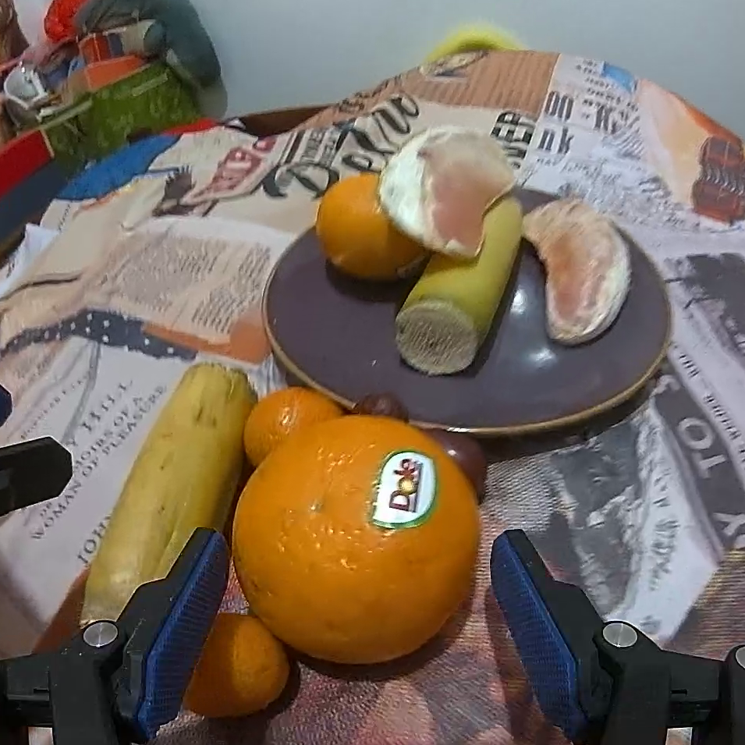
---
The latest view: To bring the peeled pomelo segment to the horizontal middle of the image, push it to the left.
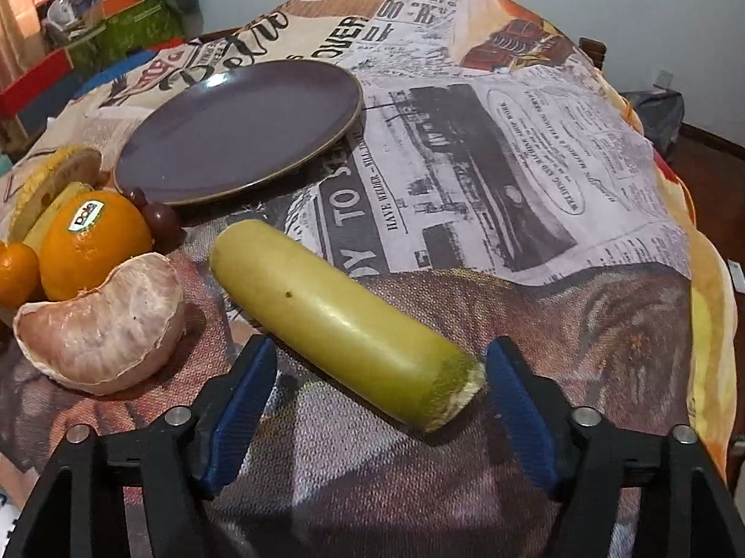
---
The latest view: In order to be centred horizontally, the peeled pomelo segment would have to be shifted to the right.
